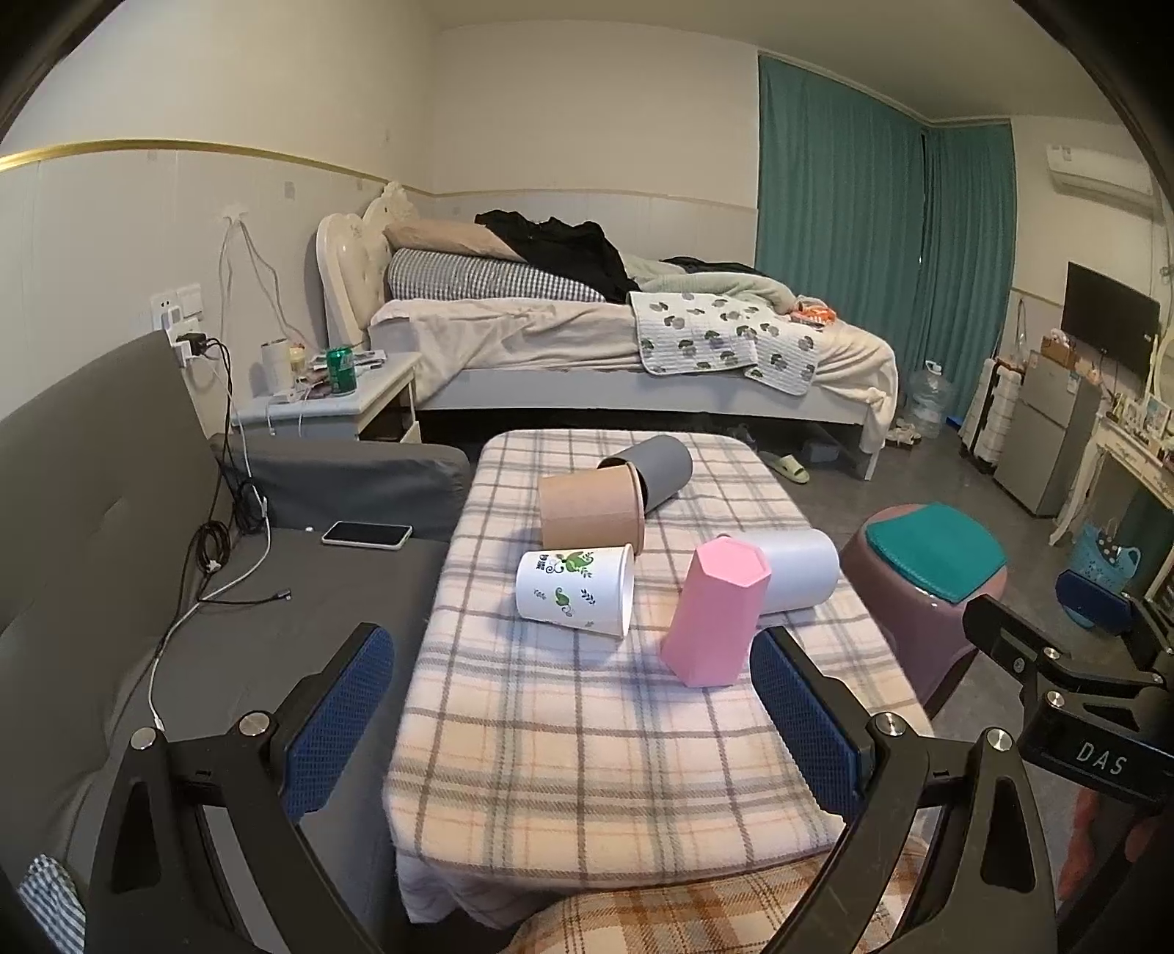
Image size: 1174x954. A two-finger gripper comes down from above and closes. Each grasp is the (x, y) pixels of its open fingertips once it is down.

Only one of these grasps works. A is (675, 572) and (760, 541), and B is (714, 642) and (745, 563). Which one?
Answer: B

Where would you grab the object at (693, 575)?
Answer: [[669, 583], [773, 615]]

